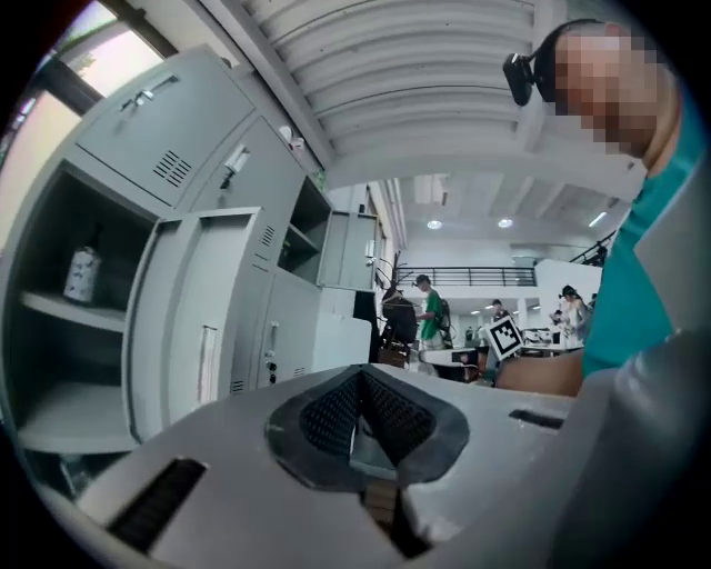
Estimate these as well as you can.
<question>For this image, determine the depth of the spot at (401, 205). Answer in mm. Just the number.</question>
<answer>4960</answer>
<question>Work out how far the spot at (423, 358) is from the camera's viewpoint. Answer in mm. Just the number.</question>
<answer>289</answer>
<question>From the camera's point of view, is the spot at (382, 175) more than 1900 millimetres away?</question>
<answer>no</answer>
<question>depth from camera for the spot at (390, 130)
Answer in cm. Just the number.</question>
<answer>120.8</answer>
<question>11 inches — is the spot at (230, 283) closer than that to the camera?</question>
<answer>yes</answer>
